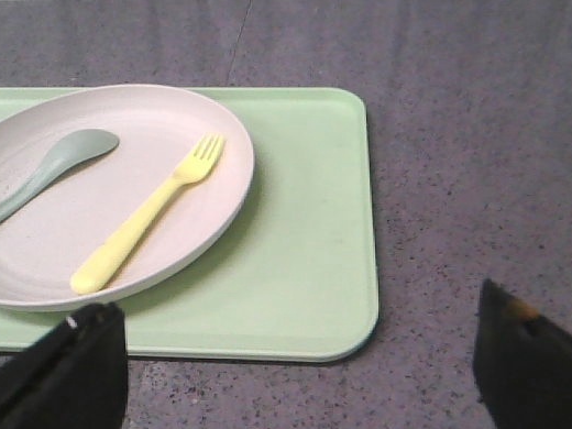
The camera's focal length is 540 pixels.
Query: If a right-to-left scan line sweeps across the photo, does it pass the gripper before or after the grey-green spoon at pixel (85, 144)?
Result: before
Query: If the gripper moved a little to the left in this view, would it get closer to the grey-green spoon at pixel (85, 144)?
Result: yes
